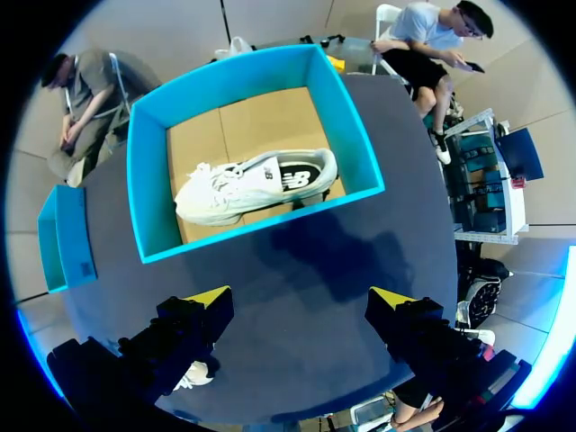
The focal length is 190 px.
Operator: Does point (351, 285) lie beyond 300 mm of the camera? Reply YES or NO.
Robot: YES
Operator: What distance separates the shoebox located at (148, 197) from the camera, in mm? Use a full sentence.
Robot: From the viewpoint of this photo, the shoebox located at (148, 197) is 248 mm away.
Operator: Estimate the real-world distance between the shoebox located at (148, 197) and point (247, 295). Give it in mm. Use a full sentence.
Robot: Taking depth into account, the shoebox located at (148, 197) and point (247, 295) are 272 mm apart.
